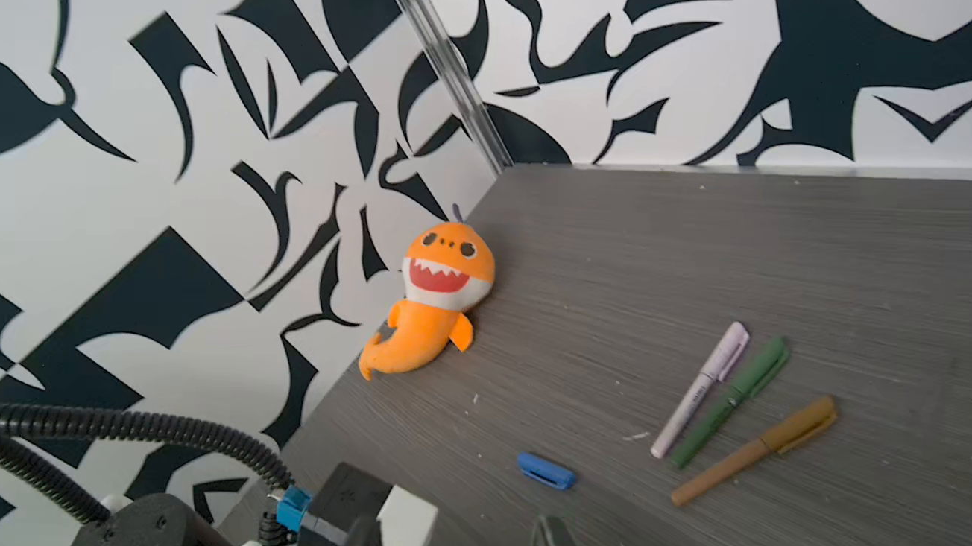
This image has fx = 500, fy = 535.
**Question:** Do I correct left or right to get aligned with the brown pen at (812, 421)?
**Answer:** Right, no doubt.

**Question:** Work out how far the gripper fingertips are from the green pen at (762, 368). In centimeters, please.
**Answer:** My estimate: 41.4 centimeters.

**Question:** Looking down the gripper's axis, how far ahead of the tips is the brown pen at (812, 421)? In centimeters, please.
**Answer:** It's 21.6 centimeters.

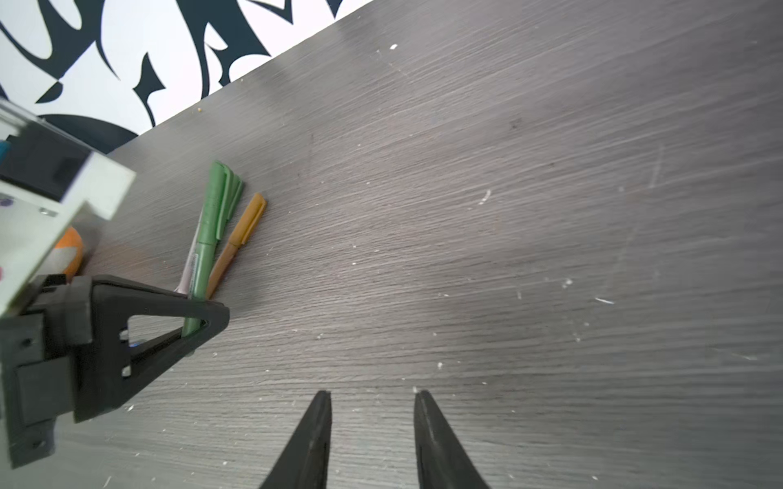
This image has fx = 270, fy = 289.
**Question:** Do I correct left or right to get aligned with the green pen?
**Answer:** Left, no doubt.

**Question:** Looking down the gripper's axis, how far ahead of the tips is the green pen? In centimeters, please.
**Answer:** It's 23.7 centimeters.

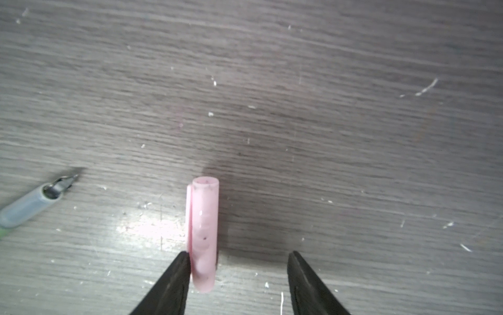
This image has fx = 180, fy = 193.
**Question:** Do I correct left or right to get aligned with the pale pink pen cap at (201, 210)?
**Answer:** Left, no doubt.

